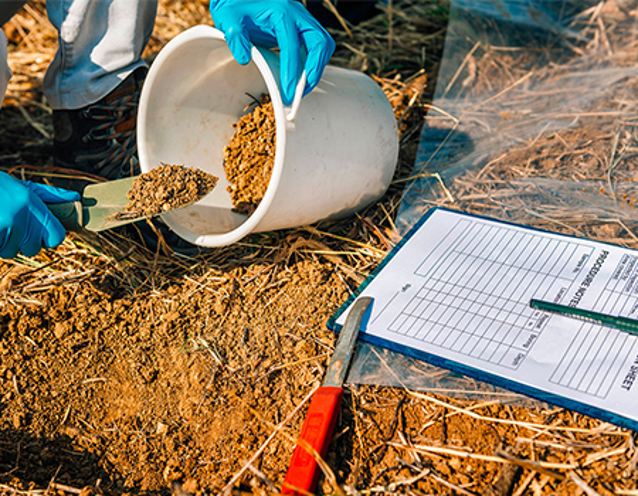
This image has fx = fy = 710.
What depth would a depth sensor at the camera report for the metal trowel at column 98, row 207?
77.0 cm
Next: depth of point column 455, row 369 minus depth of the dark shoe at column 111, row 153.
-29.5 cm
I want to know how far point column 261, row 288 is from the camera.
77.7 cm
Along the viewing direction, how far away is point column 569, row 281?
68.2 cm
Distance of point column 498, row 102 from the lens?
97.4 cm
